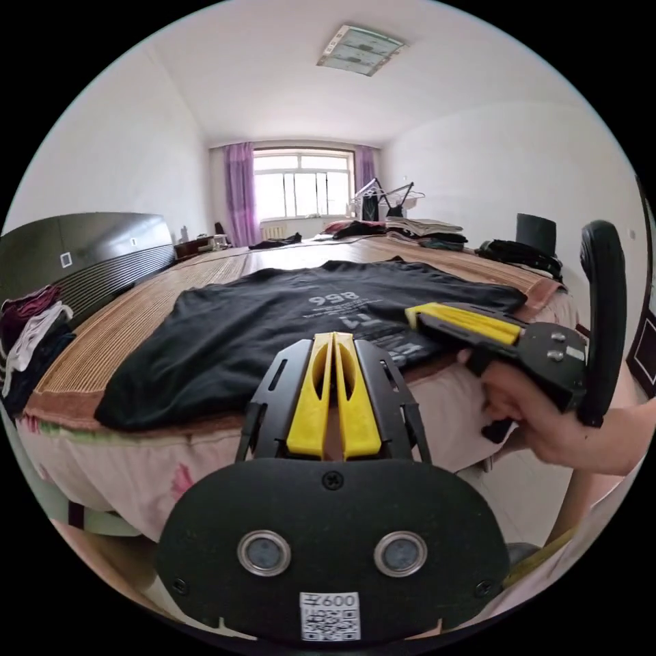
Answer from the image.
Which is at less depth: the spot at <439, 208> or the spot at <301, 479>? It's the spot at <301, 479>.
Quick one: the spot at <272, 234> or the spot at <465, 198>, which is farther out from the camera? The spot at <272, 234> sits farther back.
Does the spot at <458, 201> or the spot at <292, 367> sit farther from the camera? The spot at <458, 201> is the more distant one.
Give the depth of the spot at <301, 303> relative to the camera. I'd estimate 0.36 m.
